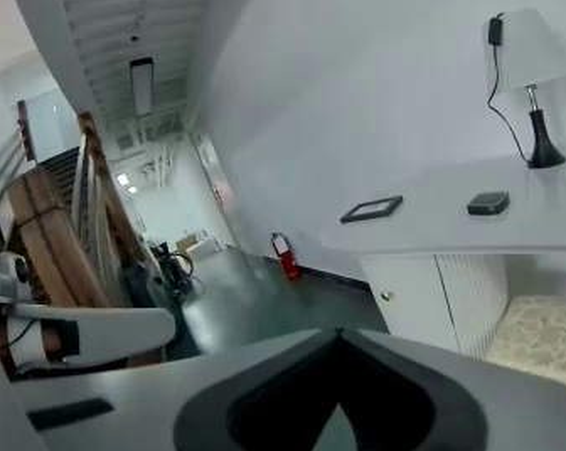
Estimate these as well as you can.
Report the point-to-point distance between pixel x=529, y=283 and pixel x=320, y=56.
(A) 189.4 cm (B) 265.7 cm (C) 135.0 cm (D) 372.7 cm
(C)

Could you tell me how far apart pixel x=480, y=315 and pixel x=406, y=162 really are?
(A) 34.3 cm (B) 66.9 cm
(B)

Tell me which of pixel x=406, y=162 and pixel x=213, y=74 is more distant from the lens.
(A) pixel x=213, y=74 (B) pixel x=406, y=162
(A)

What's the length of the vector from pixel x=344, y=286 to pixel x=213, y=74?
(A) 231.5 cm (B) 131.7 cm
(A)

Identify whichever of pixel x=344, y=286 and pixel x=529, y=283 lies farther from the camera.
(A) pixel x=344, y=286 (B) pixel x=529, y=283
(A)

